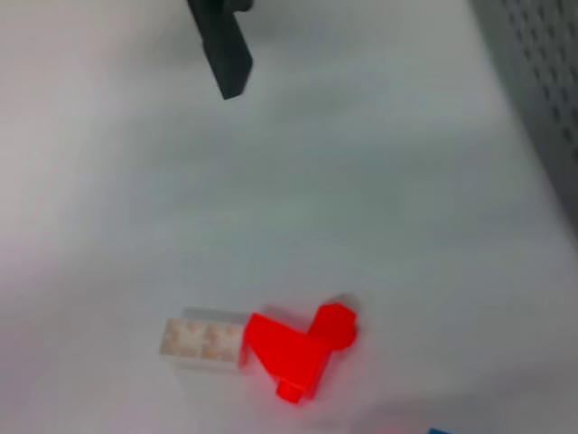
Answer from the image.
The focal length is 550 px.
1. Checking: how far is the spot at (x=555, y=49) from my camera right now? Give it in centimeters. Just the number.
19.1
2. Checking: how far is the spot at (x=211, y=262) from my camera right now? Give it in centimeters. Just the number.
23.2
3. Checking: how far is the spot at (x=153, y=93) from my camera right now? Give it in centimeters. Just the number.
28.4
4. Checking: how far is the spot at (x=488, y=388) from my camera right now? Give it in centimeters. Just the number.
19.5
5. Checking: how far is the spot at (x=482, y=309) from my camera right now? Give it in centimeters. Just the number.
20.9
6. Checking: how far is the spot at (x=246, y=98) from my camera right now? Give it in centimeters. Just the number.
27.4
